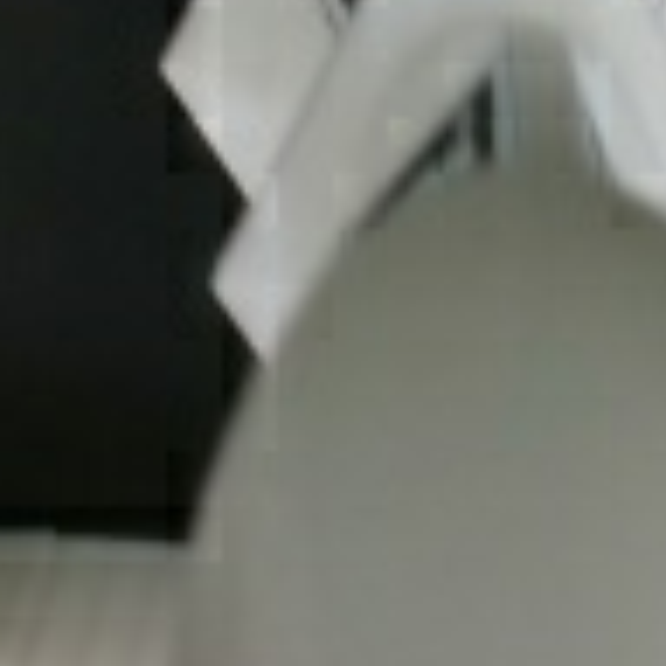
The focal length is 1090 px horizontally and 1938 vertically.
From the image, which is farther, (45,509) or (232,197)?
(45,509)

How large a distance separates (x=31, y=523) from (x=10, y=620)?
0.062 feet

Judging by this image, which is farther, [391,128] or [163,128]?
[163,128]

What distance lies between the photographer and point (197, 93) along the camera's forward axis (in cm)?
19.6

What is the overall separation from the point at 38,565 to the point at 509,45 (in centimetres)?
13.6

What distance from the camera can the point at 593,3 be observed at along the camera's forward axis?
133 millimetres

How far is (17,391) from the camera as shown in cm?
23.0

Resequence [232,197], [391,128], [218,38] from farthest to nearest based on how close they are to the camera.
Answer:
[232,197] → [218,38] → [391,128]

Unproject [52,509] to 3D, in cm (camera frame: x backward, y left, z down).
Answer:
(-23.6, 5.9, 2.1)

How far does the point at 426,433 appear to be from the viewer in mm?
81

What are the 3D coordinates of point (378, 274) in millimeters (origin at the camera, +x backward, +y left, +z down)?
(-90, -4, -3)

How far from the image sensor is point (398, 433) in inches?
3.21

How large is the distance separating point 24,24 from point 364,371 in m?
0.143

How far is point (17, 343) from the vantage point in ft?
0.747

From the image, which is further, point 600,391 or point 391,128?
point 391,128

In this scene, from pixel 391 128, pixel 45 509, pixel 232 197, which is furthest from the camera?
pixel 45 509

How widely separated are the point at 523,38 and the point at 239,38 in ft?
0.233

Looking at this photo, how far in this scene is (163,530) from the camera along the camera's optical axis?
23.5 centimetres

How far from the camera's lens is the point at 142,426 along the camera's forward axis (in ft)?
0.753

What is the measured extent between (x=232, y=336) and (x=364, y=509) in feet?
0.473

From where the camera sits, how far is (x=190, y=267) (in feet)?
0.719

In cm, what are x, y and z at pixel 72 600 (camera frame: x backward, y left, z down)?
(-22.4, 5.2, 3.0)
